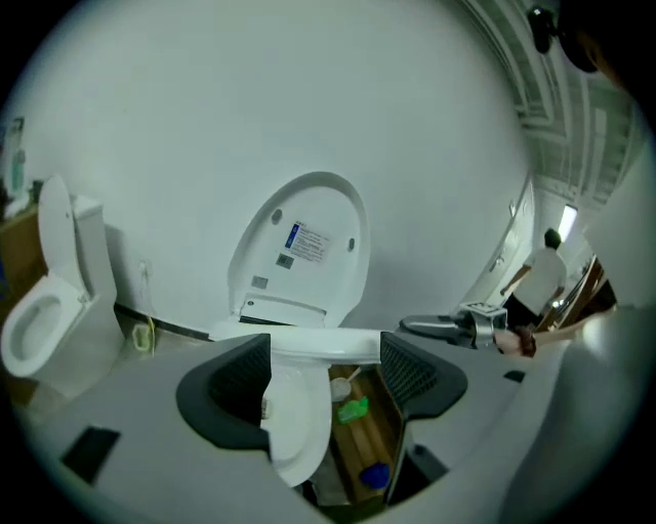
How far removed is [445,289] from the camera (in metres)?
1.077

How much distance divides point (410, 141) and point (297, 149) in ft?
1.461

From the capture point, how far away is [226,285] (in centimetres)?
58.3

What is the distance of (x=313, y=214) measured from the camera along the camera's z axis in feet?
1.588

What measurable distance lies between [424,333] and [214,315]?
0.855 metres

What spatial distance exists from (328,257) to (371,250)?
249mm

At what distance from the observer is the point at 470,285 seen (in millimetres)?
1241

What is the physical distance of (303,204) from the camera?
1.532 ft

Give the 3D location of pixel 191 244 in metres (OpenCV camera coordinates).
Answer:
(-0.512, -0.059, 0.472)

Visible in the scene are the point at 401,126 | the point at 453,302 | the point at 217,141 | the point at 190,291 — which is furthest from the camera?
the point at 453,302

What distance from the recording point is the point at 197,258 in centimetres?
50.2

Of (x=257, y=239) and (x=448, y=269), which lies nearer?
(x=257, y=239)

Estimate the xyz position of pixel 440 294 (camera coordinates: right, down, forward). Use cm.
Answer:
(92.2, 28.4, 109.1)

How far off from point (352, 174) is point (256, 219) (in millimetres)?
353

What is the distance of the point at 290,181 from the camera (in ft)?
1.322

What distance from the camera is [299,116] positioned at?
14.79 inches

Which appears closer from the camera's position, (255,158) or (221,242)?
(255,158)
